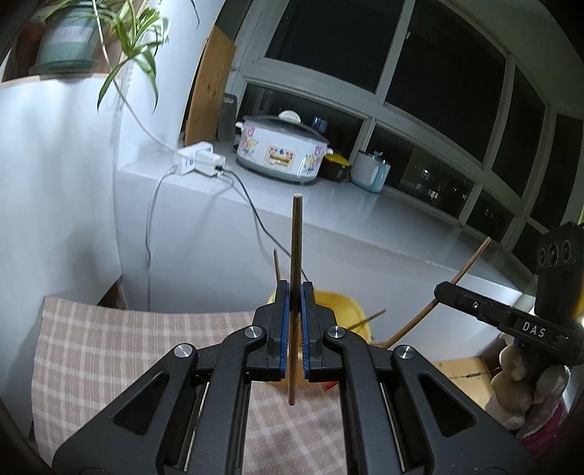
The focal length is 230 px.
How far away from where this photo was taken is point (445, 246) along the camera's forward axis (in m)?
0.63

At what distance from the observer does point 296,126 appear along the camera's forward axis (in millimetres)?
569

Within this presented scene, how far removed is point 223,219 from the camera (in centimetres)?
42.7

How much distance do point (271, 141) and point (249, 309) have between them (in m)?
0.43

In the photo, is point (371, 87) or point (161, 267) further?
point (371, 87)

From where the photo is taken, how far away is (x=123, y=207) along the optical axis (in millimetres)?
415

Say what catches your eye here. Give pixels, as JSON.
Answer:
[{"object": "checked cloth", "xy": [109, 350]}]

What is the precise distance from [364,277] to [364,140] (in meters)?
0.83

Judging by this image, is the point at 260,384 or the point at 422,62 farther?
the point at 422,62

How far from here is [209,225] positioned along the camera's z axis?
43.5 centimetres

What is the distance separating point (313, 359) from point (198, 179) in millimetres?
462

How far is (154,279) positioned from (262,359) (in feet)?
1.90

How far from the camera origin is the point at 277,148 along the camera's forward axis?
1.803ft

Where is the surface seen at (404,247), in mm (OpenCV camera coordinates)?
(265, 37, 490)

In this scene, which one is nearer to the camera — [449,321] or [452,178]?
[449,321]

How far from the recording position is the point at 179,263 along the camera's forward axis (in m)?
0.48

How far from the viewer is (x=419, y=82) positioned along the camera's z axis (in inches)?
34.61

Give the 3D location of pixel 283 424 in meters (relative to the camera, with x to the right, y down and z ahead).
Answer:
(-0.014, 0.284, 0.241)
